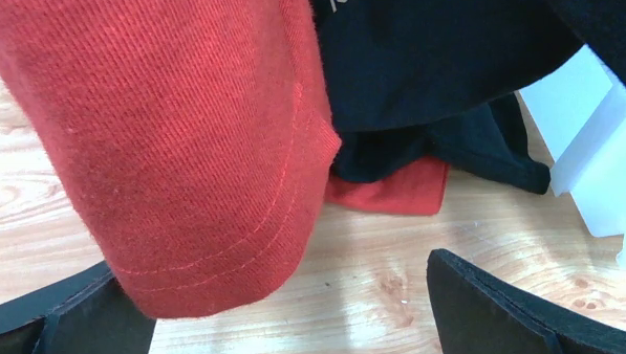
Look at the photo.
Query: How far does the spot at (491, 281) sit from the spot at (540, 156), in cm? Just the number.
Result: 17.6
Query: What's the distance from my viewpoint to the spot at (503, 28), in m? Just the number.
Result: 0.145
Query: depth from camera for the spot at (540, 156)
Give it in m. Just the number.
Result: 0.262
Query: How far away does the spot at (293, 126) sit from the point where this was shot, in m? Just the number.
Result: 0.099
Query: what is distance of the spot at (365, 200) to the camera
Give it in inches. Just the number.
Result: 9.5
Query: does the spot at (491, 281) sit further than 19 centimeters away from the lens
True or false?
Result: False.
